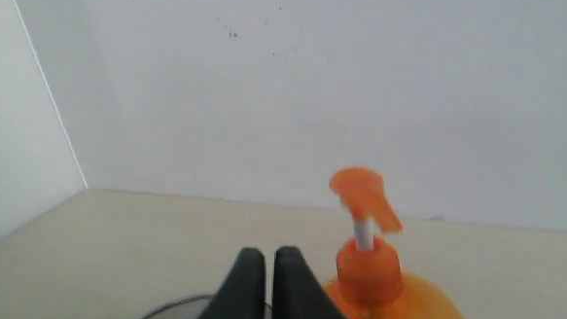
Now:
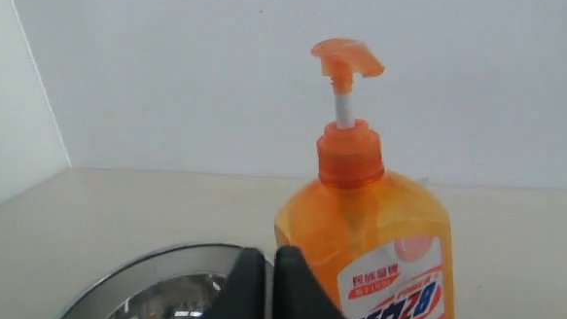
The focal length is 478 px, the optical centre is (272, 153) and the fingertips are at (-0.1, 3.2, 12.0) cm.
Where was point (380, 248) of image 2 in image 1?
out of view
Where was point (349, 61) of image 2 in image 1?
[367, 208]
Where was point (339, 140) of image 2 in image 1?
[359, 262]
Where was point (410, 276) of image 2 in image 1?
out of view
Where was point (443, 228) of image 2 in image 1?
out of view
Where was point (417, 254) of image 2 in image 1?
out of view
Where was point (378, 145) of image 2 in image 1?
[398, 264]
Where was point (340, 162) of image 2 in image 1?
[361, 283]
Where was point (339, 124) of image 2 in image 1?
[358, 246]
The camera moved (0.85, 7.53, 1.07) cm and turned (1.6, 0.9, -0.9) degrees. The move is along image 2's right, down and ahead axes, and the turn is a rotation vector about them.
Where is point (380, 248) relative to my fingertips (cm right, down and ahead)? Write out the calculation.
In image 1: out of view, so can't triangulate
Depth by eye ≈ 25.1 cm
Right of the camera = (x - centre x) × depth / focal length = (380 - 272) × 25.1 / 478 = 5.7 cm
Down from the camera = (y - centre y) × depth / focal length = (248 - 153) × 25.1 / 478 = 5.0 cm
Offset = (right, down, depth) - fingertips = (5.7, 5.0, 25.1) - (-0.1, 3.2, 12.0) = (5.8, 1.8, 13.1) cm
Between the fingers? no
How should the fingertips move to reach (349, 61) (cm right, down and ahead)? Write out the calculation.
In image 1: (367, 208)
Lens distortion: small
Corrected for the turn = (367, 208) rotated by (-1.6, -0.9, 0.9) degrees = (359, 223)
Disparity in y = 223 - 61 = 162 px
Pixels from centre = 223 - 153 = 70 px
Depth = (focal length × move down - pixels from centre × move ahead) / disparity = (478 × 7.53 - 70 × 1.07) / 162 = (3599.34 - 74.9) / 162 = 3524.44 / 162 = 21.8 cm
Right of the camera = (x - centre x) × depth / focal length = (349 - 272) × 21.8 / 478 = 3.5 cm
Down from the camera = (y - centre y) × depth / focal length = (61 - 153) × 21.8 / 478 = -4.2 cm
Offset = (right, down, depth) - fingertips = (3.5, -4.2, 21.8) - (-0.1, 3.2, 12.0) = (3.6, -7.4, 9.8) cm
Between the fingers? no
